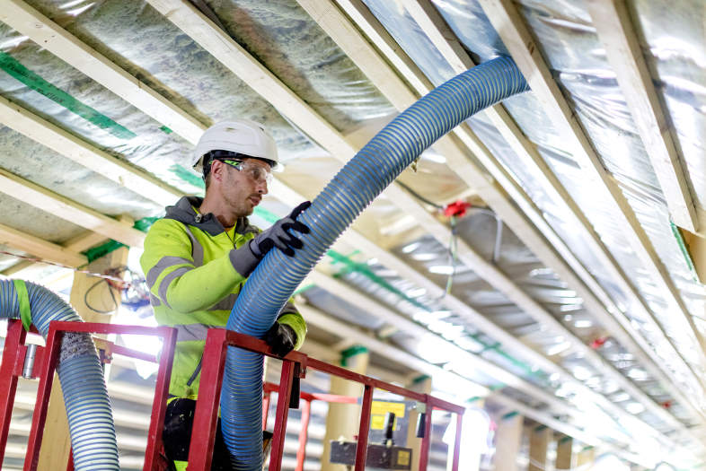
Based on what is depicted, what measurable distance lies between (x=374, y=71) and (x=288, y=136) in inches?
36.3

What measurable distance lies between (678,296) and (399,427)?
193 cm

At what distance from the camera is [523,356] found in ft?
24.0

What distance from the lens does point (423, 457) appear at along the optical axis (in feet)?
10.1

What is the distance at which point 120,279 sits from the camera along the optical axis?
186 inches

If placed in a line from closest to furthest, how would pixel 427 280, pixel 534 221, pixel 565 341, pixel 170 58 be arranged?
pixel 170 58, pixel 534 221, pixel 427 280, pixel 565 341

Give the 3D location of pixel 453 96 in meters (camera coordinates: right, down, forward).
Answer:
(0.31, -0.43, 2.40)

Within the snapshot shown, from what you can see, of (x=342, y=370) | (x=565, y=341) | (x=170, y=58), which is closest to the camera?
(x=342, y=370)

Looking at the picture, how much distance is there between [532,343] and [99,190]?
4269mm

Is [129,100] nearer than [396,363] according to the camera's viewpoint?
Yes

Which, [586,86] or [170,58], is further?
[170,58]

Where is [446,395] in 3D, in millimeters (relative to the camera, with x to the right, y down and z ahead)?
(1071, 1825, 8867)

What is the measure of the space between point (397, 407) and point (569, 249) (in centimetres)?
142

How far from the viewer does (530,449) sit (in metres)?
10.8

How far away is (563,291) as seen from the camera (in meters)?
5.85

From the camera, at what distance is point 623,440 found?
11562 mm

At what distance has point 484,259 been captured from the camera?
17.5 feet

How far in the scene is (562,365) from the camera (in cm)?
775

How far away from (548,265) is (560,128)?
7.35ft

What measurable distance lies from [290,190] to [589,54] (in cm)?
227

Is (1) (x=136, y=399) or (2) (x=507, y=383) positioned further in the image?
(2) (x=507, y=383)

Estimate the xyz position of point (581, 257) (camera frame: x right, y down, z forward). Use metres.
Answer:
(1.39, 0.13, 4.73)

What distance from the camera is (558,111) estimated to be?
2705 mm
